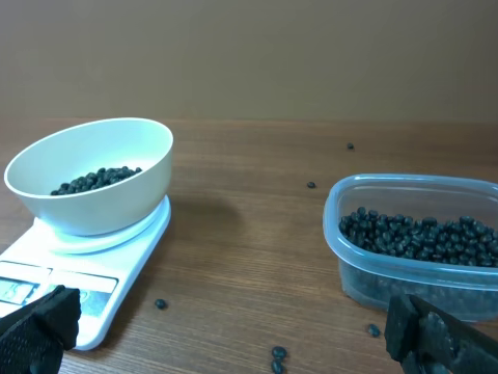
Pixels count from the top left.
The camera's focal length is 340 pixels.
From the white bowl @ [118, 141] to the white scale @ [93, 264] it is 6.4 inches.
Side to side, the width of the white bowl is about 5.3 inches.
Checking the white bowl against the white scale, the one with less depth is the white scale.
